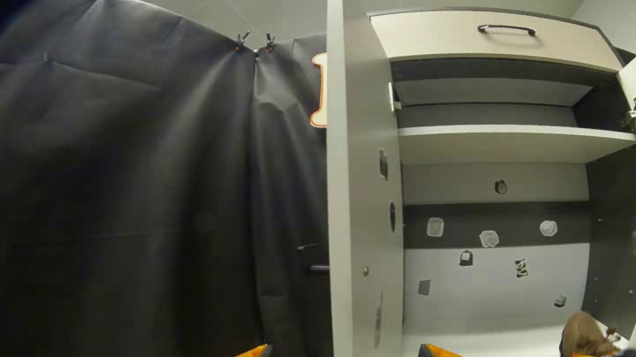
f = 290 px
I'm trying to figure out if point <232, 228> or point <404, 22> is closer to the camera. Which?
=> Point <404, 22>.
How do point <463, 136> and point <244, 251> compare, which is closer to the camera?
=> Point <463, 136>.
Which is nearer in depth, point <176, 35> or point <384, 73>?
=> Point <384, 73>.
